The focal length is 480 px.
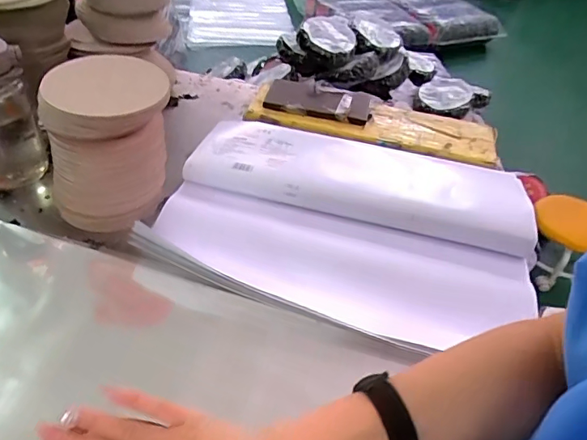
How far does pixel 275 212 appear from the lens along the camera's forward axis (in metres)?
0.676

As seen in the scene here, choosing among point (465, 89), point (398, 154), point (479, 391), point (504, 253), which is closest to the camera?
point (479, 391)

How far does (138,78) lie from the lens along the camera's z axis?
551mm

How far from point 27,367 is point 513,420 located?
442mm

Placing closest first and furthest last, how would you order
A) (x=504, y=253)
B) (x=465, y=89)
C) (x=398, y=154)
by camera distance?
(x=504, y=253) < (x=398, y=154) < (x=465, y=89)

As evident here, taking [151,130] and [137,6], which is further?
[137,6]

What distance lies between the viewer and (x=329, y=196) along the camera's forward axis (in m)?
0.685

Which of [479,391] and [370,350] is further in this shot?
[370,350]

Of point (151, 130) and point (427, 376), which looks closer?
point (427, 376)

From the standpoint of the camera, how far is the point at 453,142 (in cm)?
81.1

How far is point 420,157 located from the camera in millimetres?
775

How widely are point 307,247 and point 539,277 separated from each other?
3.805 feet

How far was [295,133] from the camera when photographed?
802 mm

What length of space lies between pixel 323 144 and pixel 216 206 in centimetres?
21.3

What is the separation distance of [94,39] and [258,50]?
6.089 ft

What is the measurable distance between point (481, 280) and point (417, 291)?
8.9 cm

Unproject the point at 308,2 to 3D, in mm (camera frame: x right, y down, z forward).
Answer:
(84, -1231, 2679)

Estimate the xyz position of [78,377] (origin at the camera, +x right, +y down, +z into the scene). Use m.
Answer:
(-0.220, 0.161, 0.475)

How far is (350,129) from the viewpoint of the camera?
812 mm

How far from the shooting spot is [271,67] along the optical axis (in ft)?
4.727

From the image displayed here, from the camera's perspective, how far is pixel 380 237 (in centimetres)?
65.8

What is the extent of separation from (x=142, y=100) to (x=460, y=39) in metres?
2.378

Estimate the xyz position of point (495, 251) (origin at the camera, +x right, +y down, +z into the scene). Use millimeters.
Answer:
(270, 43, 668)
